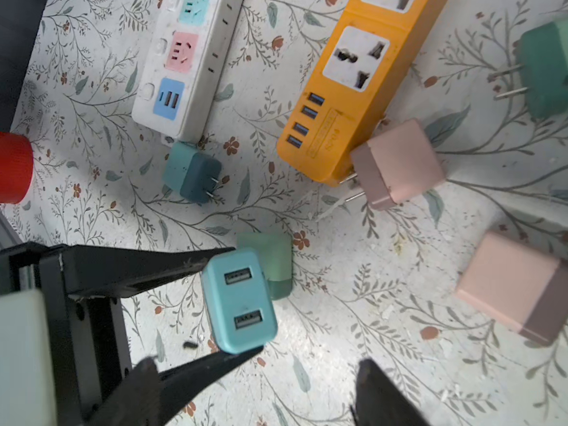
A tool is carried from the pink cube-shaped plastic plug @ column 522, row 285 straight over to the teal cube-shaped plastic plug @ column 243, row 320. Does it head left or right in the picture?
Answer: left
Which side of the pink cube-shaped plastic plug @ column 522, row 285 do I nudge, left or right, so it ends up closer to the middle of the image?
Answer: right
